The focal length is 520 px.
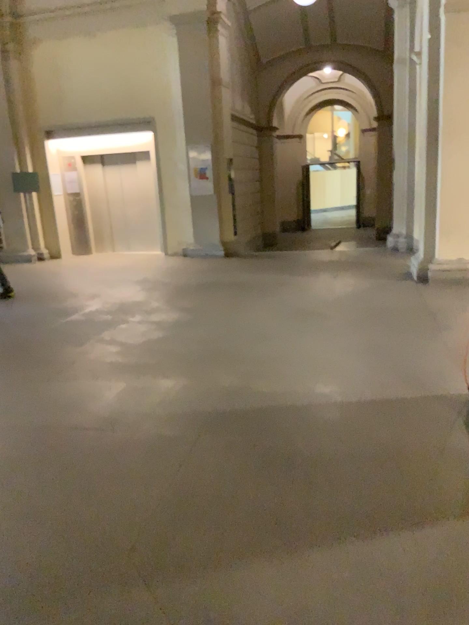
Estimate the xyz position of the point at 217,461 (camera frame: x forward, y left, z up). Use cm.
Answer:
(275, 8, -82)

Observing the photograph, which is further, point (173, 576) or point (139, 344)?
point (139, 344)

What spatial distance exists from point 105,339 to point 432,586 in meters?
3.74

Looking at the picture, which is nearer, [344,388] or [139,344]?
[344,388]

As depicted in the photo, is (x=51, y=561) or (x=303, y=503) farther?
(x=303, y=503)

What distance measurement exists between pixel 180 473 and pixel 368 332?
263 centimetres

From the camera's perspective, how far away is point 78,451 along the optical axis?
9.64 feet

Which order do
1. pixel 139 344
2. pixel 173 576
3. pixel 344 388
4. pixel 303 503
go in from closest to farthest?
pixel 173 576, pixel 303 503, pixel 344 388, pixel 139 344

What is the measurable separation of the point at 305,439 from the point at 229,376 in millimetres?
1121

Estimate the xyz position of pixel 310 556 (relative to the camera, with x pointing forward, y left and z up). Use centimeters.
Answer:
(202, -30, -97)

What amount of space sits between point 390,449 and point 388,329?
7.05 ft

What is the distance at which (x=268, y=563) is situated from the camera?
2.00 m

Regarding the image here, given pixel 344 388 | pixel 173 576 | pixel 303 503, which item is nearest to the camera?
pixel 173 576

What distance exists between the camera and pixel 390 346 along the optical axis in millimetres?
4344

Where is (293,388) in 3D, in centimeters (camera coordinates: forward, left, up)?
(365, -42, -58)

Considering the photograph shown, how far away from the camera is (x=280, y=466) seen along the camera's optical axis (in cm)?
266

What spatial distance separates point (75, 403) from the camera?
361cm

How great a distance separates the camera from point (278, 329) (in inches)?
195

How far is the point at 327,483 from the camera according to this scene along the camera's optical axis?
8.15 ft

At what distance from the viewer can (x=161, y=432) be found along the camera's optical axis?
3.12m

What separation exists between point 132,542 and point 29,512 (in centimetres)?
57

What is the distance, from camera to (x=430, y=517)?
220cm

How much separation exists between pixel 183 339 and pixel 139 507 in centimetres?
254
